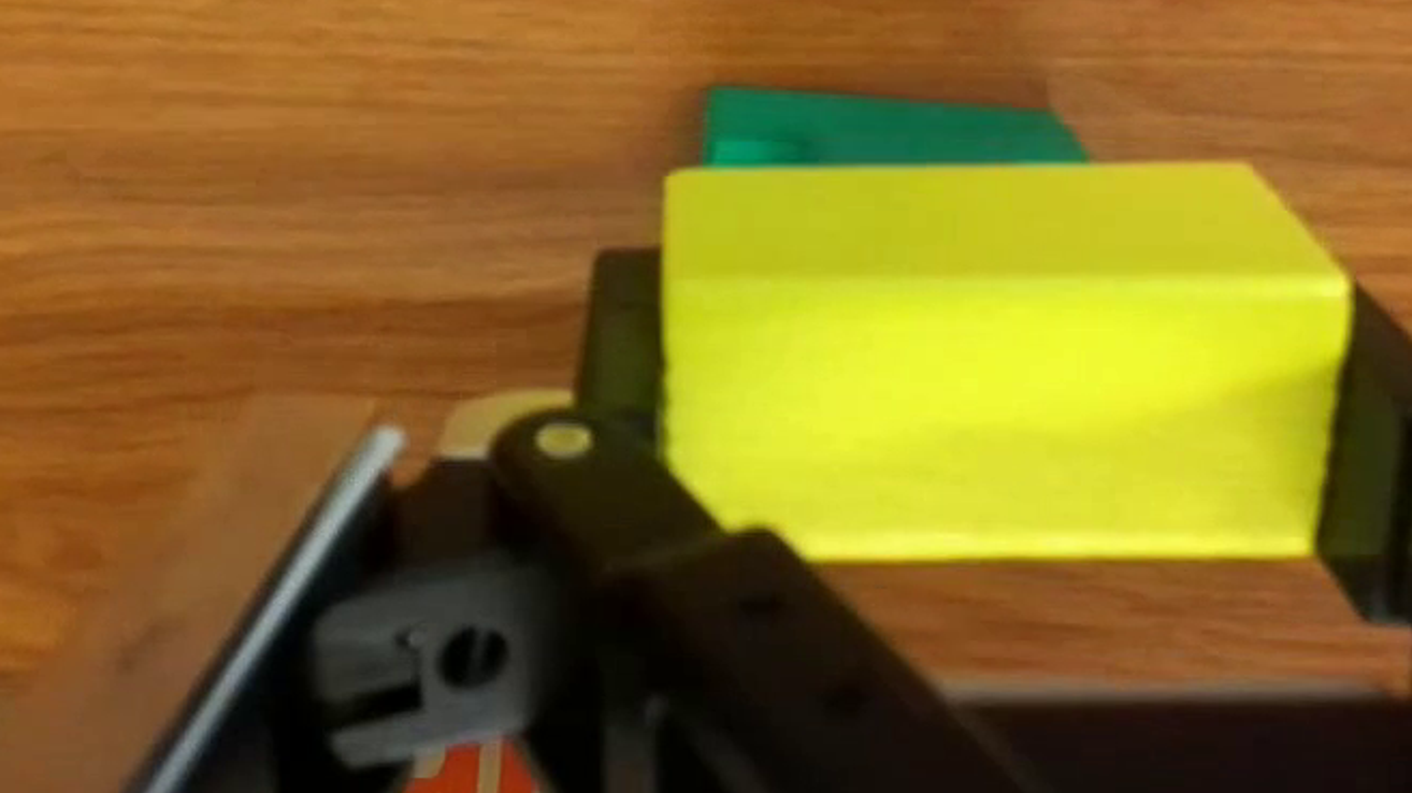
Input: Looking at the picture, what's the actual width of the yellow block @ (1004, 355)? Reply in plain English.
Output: The estimated width of the yellow block @ (1004, 355) is 3.8 centimeters.
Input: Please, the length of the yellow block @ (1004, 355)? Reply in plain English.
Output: Physically, the yellow block @ (1004, 355) is about 6.1 centimeters in length.
